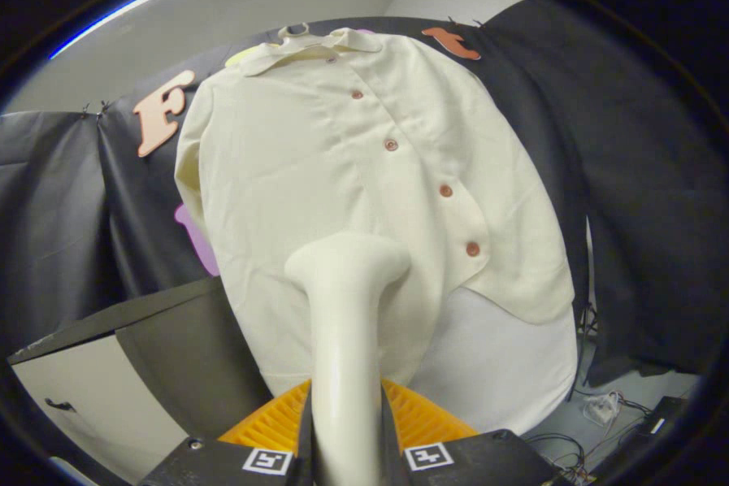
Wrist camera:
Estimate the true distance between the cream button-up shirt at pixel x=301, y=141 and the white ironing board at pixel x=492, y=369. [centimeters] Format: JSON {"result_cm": 35.7}
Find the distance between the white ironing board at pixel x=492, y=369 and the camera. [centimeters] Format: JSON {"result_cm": 24.6}
